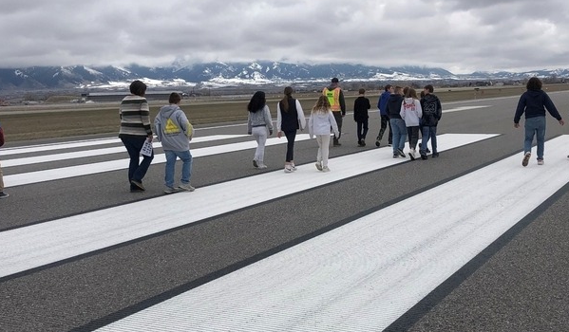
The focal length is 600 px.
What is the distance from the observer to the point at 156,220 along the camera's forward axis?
25.4 ft

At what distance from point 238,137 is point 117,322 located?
15.1 metres

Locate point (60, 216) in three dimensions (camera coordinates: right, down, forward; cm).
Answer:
(-296, 67, 816)

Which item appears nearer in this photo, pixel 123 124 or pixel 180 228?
pixel 180 228

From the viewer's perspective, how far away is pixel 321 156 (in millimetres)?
11707

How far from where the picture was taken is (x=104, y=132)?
2342 centimetres

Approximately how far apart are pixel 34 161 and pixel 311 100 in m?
59.2

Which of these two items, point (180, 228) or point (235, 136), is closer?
point (180, 228)

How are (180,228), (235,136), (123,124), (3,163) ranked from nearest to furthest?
(180,228) → (123,124) → (3,163) → (235,136)

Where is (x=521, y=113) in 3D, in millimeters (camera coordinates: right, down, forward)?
(4600, -1026, 11559)

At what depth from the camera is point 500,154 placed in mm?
13486

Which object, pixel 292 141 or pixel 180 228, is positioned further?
pixel 292 141

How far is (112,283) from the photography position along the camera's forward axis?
17.6 ft

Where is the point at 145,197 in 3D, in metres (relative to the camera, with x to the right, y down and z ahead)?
(-2.13, 0.49, 9.42)

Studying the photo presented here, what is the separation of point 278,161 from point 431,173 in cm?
362

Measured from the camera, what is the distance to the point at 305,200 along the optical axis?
347 inches

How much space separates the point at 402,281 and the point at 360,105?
11819 mm

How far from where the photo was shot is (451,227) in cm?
699

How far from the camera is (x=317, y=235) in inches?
267

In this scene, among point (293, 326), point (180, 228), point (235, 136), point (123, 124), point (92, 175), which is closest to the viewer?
point (293, 326)

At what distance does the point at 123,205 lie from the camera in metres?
8.86

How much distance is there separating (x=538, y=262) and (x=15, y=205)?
7.28m

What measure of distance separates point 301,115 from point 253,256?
6252 mm
